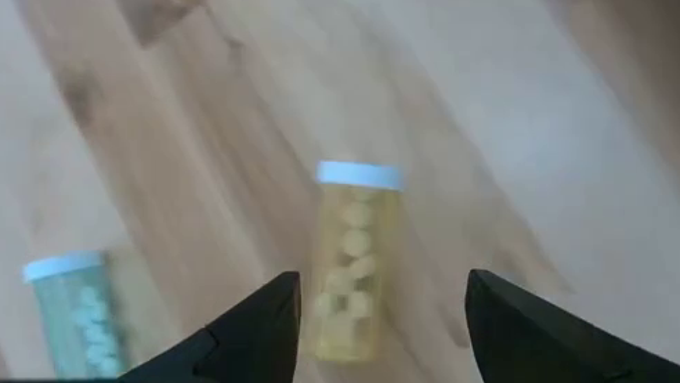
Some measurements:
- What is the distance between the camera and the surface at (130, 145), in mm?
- Roughly 188 millimetres.
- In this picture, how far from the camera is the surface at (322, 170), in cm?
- Roughly 16.3 centimetres.
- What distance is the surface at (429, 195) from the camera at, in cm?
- Its depth is about 15.4 centimetres.
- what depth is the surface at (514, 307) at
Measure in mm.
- Roughly 81 millimetres from the viewpoint.
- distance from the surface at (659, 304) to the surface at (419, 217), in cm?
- roughly 7.7 centimetres
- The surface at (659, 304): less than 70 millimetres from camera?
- no
